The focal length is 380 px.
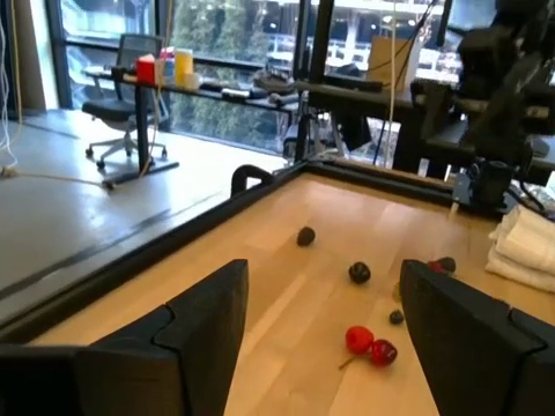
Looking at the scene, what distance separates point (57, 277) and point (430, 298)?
1.99 metres

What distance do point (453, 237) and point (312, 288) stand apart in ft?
0.94

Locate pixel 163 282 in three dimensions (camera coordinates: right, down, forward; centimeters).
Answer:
(-11.9, 7.8, 39.7)

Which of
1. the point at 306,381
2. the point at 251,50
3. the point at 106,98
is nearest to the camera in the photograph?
the point at 306,381

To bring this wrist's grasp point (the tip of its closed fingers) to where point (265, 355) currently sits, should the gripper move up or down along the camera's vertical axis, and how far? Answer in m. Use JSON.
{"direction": "down", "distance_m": 0.105}

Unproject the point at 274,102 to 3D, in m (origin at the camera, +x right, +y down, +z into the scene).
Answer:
(-0.014, -0.584, 2.077)

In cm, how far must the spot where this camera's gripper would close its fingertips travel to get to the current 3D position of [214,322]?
4.3

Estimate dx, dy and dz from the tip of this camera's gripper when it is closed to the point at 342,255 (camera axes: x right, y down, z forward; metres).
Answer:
(0.071, 0.042, 0.378)

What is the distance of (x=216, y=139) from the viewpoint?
3625 mm

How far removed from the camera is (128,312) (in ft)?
1.15

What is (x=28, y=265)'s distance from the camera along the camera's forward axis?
1.82 metres

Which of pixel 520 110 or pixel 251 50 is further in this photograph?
pixel 251 50

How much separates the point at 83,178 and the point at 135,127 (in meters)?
0.53

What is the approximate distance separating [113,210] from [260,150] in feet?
5.00

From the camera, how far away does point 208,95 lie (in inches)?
83.77

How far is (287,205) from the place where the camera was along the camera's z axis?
24.53 inches

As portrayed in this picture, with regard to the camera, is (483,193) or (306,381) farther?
(483,193)

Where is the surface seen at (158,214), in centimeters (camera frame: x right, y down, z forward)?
(-75.8, 4.1, 243.3)

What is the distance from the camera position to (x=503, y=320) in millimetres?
67

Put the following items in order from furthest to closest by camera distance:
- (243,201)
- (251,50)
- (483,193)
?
(251,50)
(483,193)
(243,201)

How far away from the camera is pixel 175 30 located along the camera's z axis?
3466 millimetres

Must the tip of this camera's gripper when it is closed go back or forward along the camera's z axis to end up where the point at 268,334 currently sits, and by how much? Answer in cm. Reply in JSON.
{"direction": "forward", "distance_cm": 23.2}

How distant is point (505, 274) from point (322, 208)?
11.10 inches

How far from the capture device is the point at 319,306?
38.5cm

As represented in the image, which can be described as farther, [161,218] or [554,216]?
[161,218]

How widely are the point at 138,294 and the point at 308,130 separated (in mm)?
1873

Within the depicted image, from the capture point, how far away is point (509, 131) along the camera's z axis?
0.44 m
